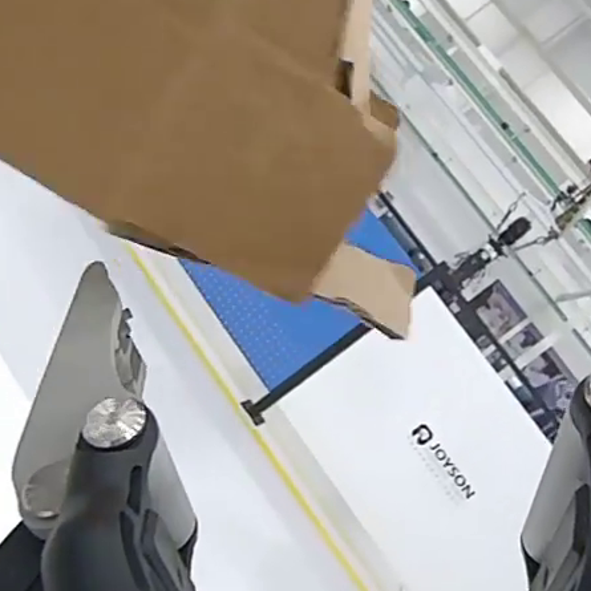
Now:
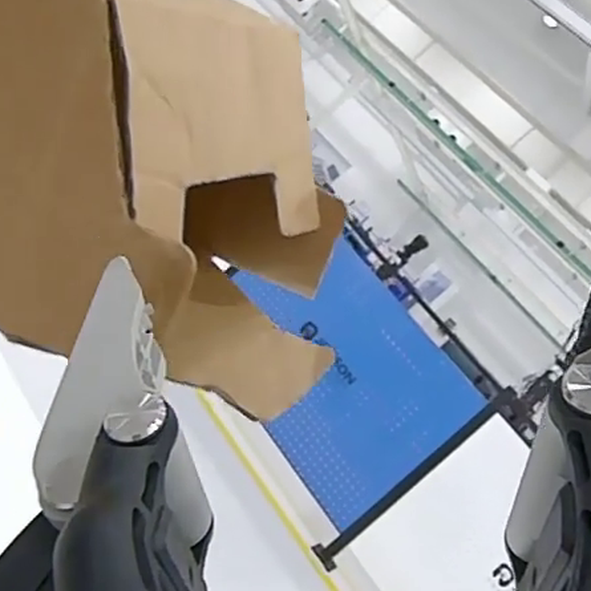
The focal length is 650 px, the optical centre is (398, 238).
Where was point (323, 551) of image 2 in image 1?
[252, 407]
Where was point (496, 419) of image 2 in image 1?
[428, 292]
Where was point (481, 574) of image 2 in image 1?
[401, 431]
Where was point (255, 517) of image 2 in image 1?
[184, 371]
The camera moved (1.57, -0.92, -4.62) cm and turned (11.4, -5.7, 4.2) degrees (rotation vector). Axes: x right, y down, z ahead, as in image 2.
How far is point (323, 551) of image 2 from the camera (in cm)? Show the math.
In image 1: (252, 407)
Lens distortion: small
With the camera's turn undone = (252, 407) rotated by (-11.4, 5.7, -4.2) degrees = (329, 559)
Disparity in y = 559 - 551 = 8 px, too small to triangulate
Depth: about 270.4 cm
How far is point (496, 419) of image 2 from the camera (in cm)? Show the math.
In image 1: (428, 292)
Lens distortion: small
With the camera's turn undone = (428, 292) rotated by (-11.4, 5.7, -4.2) degrees = (505, 423)
Disparity in x = 505 - 496 = 9 px, too small to triangulate
Depth: about 272.0 cm
